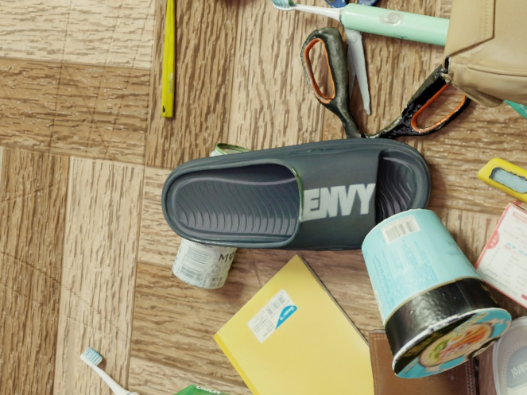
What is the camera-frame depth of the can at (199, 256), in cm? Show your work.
Opposite edges: (241, 146), (193, 286)
True size across the line of sight ≈ 15.6 cm
Size in the image = √((241 - 193)² + (286 - 146)²) = 148 px
Focal length ≈ 730 px
Depth = focal length × true size / size in the image = 730 × 15.6 / 148 = 76.9 cm
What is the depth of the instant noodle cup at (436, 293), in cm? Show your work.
Opposite edges: (369, 231), (465, 362)
True size across the line of sight ≈ 14.5 cm
Size in the image = √((465 - 369)² + (362 - 231)²) = 162 px
Depth = focal length × true size / size in the image = 730 × 14.5 / 162 = 65.3 cm
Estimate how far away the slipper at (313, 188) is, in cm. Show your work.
Opposite edges: (161, 193), (429, 193)
True size across the line of sight ≈ 25.2 cm
Size in the image = 429 - 161 = 268 px
Depth = focal length × true size / size in the image = 730 × 25.2 / 268 = 68.6 cm
